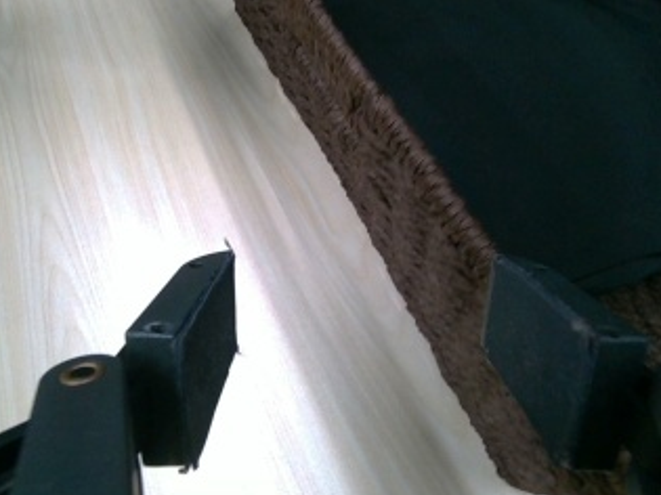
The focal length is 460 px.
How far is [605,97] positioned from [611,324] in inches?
8.22

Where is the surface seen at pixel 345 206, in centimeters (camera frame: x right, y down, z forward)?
(0.9, -2.5, 27.6)

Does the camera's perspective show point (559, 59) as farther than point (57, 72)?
No

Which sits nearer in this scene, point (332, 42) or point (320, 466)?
point (332, 42)

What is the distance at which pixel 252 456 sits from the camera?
220mm

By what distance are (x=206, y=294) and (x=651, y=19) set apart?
311 millimetres

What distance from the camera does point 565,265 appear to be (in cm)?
20.9

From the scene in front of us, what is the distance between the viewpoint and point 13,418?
0.23m

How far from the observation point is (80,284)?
0.26 m

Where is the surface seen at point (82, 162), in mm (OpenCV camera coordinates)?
(-166, -57, 300)

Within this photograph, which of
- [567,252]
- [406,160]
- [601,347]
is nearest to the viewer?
[601,347]

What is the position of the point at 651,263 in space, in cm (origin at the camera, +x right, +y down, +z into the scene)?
(14.1, 0.7, 20.4)

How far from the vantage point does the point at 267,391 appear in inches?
9.15

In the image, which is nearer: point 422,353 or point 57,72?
point 422,353

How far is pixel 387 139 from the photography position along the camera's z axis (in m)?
0.16

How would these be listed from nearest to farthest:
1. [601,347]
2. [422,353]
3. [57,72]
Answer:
[601,347] < [422,353] < [57,72]

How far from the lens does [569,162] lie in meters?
0.23

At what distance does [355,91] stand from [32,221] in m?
0.23

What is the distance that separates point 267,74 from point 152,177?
11.0cm

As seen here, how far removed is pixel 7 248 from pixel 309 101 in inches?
8.10

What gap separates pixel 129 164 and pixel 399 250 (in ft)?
0.64

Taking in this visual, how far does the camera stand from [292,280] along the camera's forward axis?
0.26 meters

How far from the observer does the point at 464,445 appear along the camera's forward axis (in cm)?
21.9
